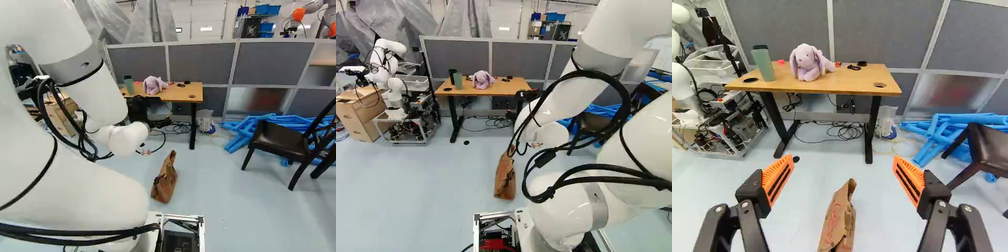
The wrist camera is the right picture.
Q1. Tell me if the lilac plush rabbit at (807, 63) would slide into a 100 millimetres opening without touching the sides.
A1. No.

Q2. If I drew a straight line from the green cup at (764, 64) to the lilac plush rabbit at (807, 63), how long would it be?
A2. 249 millimetres.

